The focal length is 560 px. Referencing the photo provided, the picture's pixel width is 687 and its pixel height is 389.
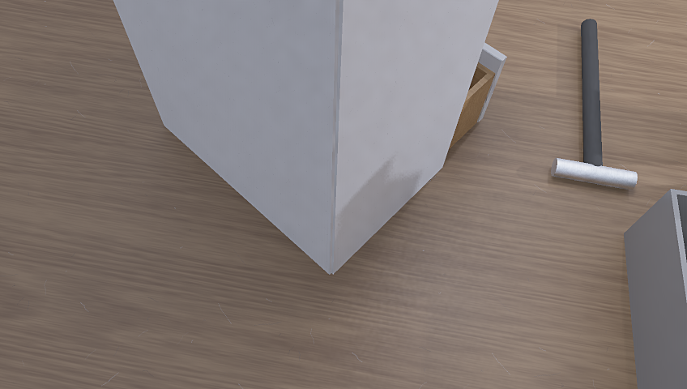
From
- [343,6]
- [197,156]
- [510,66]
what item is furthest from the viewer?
[510,66]

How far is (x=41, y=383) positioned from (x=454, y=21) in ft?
1.960

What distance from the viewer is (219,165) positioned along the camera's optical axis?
76.3 cm

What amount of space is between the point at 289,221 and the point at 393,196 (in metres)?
0.133

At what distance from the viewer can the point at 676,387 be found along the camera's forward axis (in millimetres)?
589

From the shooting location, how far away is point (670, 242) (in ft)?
2.117

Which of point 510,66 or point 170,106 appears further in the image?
point 510,66

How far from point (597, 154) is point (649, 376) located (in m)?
0.308

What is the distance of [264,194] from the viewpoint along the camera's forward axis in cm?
70.0

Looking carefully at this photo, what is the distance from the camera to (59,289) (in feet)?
2.313

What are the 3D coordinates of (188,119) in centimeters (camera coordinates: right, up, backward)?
(-19.9, 9.6, -72.6)

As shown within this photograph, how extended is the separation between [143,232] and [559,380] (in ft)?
1.814

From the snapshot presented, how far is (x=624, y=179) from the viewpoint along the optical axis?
0.783 metres

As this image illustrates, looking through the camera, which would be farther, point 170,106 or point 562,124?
point 562,124

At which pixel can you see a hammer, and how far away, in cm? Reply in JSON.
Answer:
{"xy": [592, 125], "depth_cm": 82.8}

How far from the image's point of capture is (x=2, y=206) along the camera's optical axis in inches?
29.94

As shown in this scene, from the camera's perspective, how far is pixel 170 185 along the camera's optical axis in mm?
784

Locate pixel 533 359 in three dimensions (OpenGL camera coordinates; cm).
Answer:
(22.9, -19.8, -67.9)
